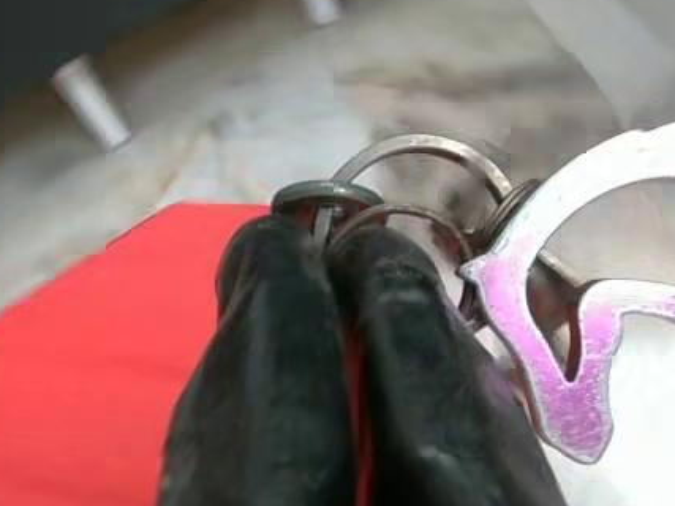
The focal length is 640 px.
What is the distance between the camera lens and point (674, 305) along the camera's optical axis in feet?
0.305

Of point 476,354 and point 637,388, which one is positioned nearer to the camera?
point 476,354

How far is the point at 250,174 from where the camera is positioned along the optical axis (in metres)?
0.907

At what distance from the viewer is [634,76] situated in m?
0.827

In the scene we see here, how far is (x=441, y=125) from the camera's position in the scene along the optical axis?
2.819ft

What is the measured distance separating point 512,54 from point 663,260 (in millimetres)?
378

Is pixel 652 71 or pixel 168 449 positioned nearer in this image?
pixel 168 449

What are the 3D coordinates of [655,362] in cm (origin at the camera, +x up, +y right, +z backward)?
(-10.5, 30.4, -62.4)

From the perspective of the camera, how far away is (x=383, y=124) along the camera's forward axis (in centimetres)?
88.9

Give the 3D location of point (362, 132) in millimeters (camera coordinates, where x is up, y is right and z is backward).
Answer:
(171, 34, -891)

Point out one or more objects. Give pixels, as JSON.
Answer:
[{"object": "metal key ring", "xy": [427, 146]}]

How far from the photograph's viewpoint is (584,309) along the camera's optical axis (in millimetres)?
92

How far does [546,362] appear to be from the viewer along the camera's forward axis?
9.0cm

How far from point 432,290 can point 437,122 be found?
823mm

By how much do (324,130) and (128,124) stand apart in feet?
1.206

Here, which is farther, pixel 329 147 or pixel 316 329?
pixel 329 147

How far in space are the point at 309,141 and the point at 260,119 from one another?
109mm

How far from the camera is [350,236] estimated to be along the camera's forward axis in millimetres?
87
